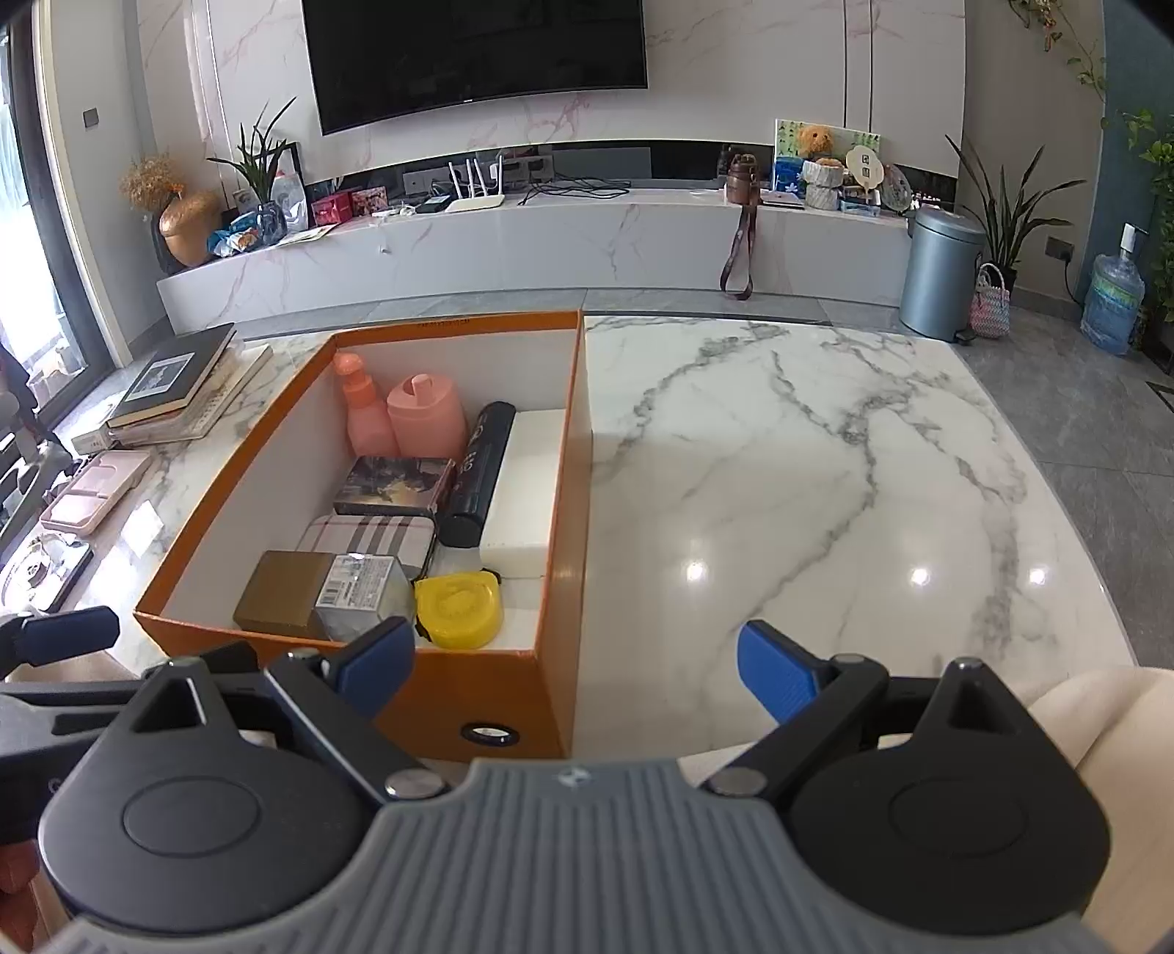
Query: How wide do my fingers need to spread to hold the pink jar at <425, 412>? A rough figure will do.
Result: Something like 2 inches.
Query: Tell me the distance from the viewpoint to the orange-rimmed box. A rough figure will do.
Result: About 14 inches.
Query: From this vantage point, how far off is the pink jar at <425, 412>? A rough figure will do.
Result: The camera is 16 inches from the pink jar at <425, 412>.
